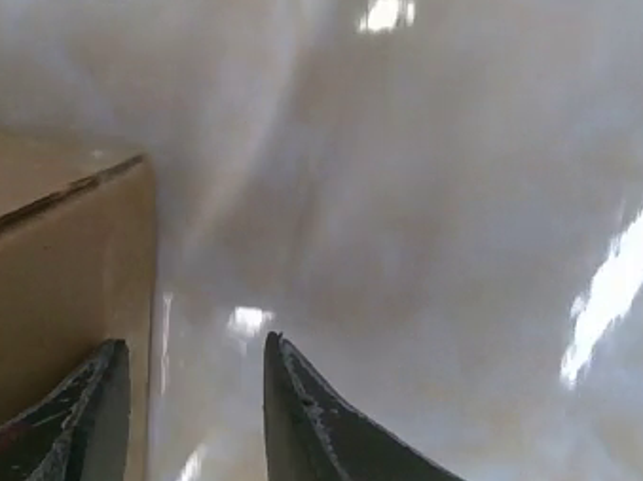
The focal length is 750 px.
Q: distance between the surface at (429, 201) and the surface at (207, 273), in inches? That's roughly 1.9 in.
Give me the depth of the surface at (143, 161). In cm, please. Somewhere near 15.0 cm.
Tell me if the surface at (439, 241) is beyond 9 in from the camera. Nope
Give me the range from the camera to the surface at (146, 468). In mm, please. The depth is 181 mm.
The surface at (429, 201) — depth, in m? It's roughly 0.144 m from the lens.
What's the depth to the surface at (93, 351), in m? 0.128 m, roughly.
